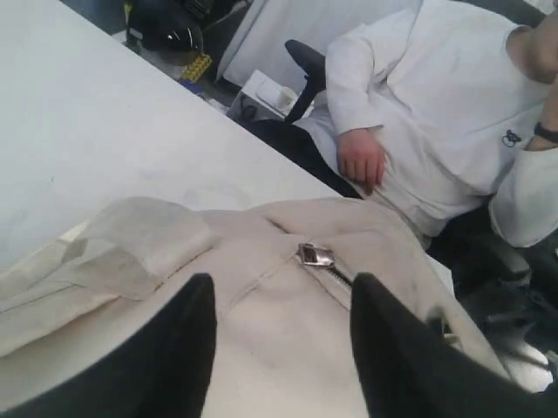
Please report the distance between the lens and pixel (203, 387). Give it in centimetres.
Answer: Approximately 10.3 cm
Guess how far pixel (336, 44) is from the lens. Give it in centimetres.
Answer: Approximately 93.2 cm
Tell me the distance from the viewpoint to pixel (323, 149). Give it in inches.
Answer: Approximately 35.6 in
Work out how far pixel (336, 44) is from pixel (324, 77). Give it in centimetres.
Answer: Approximately 7.1 cm
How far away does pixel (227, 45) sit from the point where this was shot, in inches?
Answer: Approximately 73.9 in
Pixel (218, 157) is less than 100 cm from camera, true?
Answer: Yes
